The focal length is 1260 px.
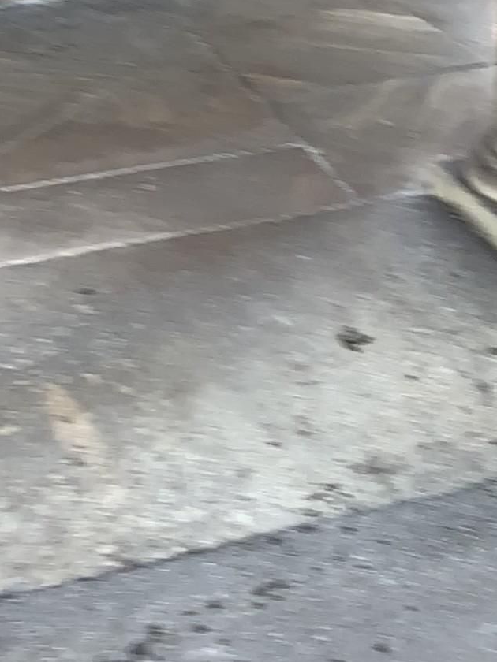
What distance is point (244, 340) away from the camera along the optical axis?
118 inches

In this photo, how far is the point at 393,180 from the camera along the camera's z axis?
3.75 meters

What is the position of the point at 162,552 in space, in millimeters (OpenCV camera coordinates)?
(-158, 409, 2339)

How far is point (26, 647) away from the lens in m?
2.14

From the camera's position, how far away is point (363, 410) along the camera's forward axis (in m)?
2.71

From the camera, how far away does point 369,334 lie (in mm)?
2982

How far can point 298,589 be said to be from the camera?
2.25 meters

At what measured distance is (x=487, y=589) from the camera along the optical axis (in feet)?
7.31

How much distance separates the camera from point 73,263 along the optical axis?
11.1 ft

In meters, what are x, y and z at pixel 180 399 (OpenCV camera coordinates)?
(-0.15, 0.15, 2.78)

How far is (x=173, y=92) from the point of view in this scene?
4.50m
